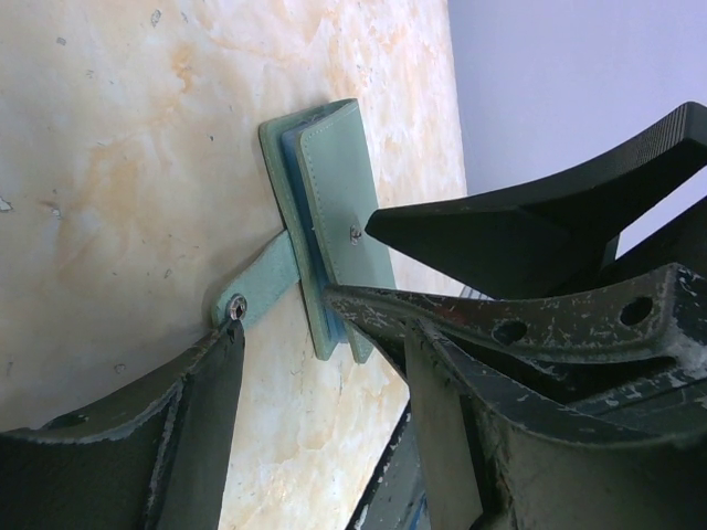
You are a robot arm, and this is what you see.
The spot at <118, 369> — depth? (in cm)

The spot at <118, 369> sits about 11.3 centimetres away.

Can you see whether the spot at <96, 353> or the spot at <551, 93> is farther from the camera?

Farther: the spot at <551, 93>

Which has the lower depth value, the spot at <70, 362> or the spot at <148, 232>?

Going with the spot at <70, 362>.

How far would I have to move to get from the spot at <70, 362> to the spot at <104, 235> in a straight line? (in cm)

My estimate is 3.0 centimetres.

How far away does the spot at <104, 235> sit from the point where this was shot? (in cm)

Close to 11.1 centimetres.

